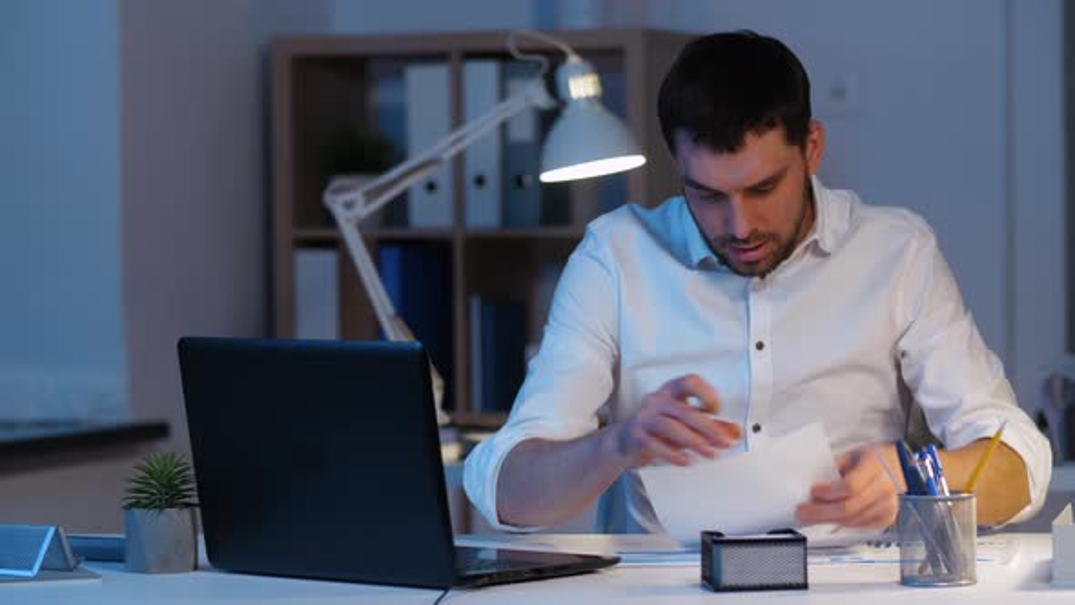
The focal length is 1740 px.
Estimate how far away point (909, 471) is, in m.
1.754
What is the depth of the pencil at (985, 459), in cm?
179.0
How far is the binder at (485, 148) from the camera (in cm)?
384.4
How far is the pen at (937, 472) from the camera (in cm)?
176.2
